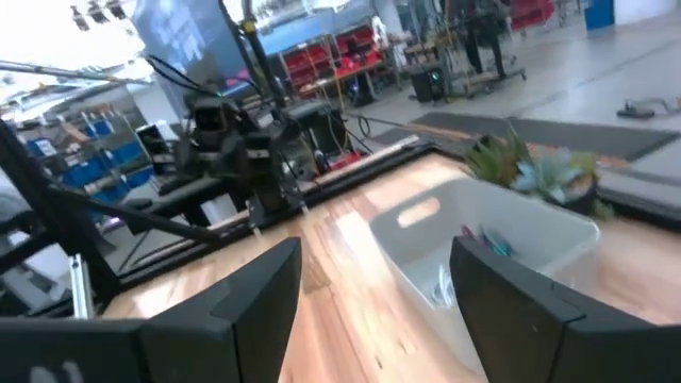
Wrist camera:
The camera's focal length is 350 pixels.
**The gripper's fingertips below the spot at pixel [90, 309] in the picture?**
No.

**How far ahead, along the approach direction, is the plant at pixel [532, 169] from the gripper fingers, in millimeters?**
Approximately 246 mm.

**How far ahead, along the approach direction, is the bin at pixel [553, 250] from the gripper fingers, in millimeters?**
Approximately 177 mm.

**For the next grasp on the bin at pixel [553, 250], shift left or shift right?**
Looks like right.

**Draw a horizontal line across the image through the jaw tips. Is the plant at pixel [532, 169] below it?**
No.

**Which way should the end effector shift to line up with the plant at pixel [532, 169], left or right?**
For the plant at pixel [532, 169], it's right.

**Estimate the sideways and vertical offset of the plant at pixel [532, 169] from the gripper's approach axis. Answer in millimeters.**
It's 185 mm to the right and 47 mm down.

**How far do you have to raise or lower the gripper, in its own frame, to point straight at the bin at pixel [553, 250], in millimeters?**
The gripper's vertical error to the bin at pixel [553, 250], expressed in its own frame, is 102 mm down.

